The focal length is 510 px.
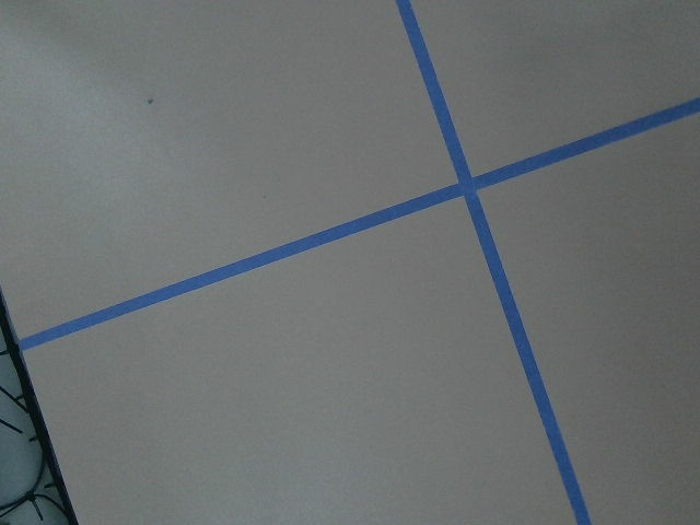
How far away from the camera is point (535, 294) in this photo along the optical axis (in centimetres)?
38.1

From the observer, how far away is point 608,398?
37.5 centimetres

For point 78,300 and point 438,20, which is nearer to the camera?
point 438,20

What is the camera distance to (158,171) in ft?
1.38

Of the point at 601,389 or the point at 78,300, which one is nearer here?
the point at 601,389

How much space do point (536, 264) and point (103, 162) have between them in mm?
360

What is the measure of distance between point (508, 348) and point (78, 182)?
0.38 metres

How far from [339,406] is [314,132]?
218 mm

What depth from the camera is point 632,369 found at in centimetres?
37.2

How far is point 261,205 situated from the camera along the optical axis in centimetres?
40.9

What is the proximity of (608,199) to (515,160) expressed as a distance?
0.07m

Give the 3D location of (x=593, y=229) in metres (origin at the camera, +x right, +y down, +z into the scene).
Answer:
(0.179, -0.026, 0.374)

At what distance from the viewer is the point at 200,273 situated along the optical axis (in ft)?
1.37

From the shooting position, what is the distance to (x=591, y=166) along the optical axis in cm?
37.3

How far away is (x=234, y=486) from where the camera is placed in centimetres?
41.8

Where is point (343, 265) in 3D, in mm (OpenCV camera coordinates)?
(-5, 0, 400)

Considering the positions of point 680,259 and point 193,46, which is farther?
point 193,46

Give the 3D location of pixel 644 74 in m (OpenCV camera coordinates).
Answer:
(0.214, -0.138, 0.366)

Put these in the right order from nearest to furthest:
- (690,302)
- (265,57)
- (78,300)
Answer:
(690,302), (265,57), (78,300)

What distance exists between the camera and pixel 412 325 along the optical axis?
0.39 meters

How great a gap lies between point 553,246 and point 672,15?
0.18 meters

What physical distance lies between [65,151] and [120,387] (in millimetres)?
206

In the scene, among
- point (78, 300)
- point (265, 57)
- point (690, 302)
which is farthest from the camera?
point (78, 300)
